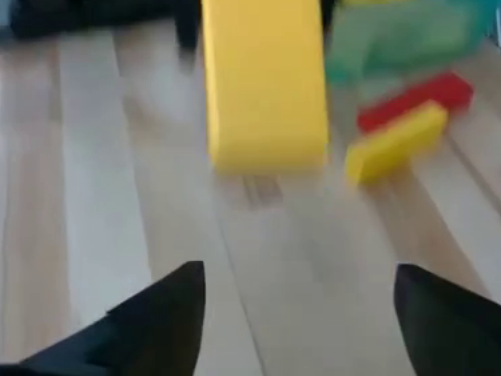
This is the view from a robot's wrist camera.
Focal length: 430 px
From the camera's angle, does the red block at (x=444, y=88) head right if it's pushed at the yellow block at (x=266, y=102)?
No.
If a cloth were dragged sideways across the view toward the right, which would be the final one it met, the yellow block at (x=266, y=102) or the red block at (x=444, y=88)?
The red block.
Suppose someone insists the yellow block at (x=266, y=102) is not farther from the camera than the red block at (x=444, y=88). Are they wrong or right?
Right.
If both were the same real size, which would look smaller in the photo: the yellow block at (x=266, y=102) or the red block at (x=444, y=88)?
The red block.
